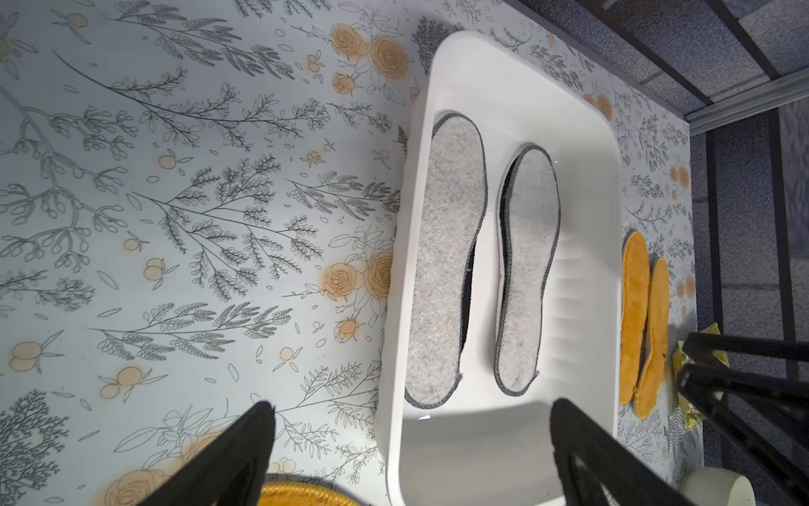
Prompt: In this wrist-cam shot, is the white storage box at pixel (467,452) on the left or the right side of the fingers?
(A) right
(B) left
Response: A

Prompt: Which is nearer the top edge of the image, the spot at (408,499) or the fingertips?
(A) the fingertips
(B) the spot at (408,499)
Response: A

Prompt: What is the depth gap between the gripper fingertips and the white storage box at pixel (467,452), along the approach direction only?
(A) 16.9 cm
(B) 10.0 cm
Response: B

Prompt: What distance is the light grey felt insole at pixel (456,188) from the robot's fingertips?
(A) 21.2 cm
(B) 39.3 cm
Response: A

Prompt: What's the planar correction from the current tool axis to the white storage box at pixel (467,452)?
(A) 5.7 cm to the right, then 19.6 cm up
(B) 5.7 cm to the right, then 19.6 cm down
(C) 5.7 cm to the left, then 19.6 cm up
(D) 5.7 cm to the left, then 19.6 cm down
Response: B

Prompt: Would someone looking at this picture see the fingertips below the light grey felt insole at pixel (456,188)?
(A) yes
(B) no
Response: A

